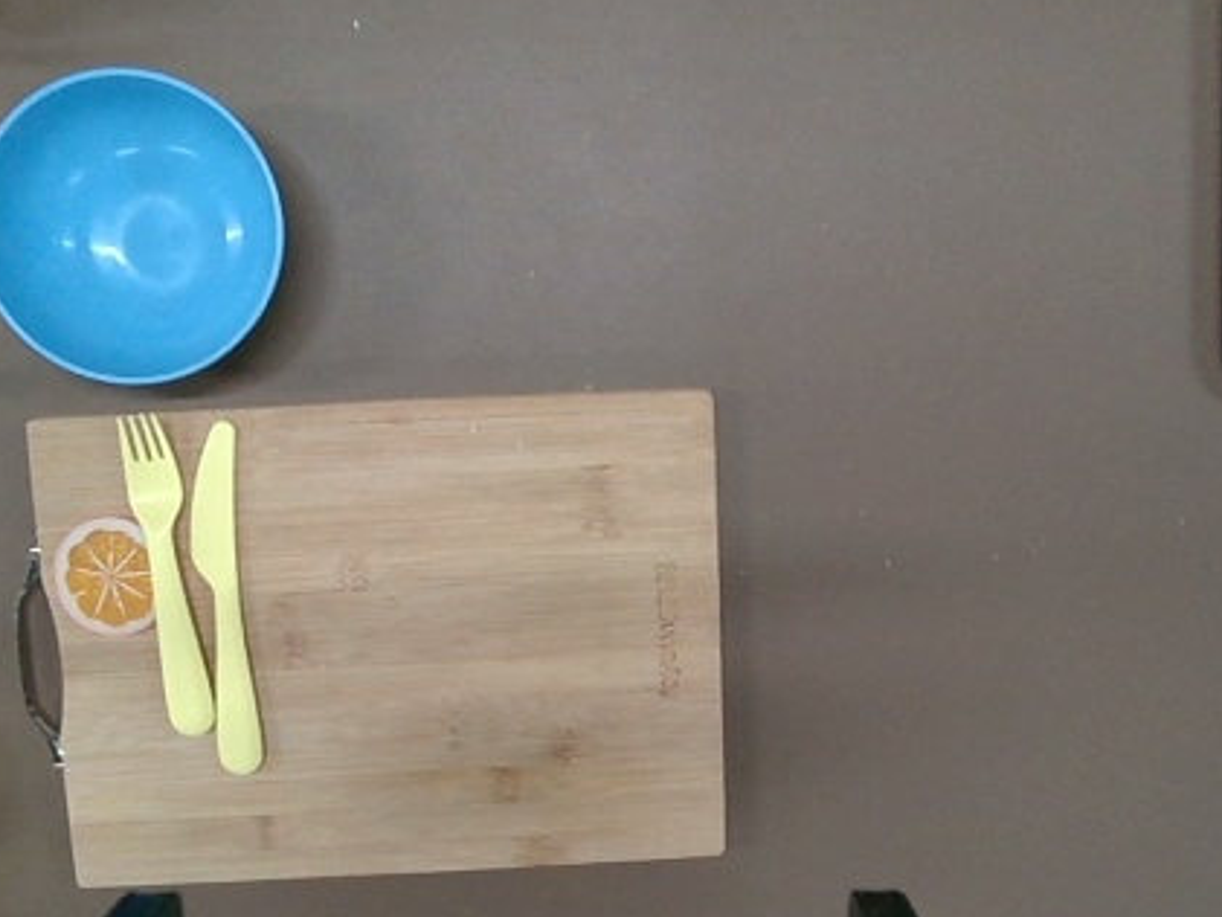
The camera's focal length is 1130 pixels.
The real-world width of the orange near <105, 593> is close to 45 mm.
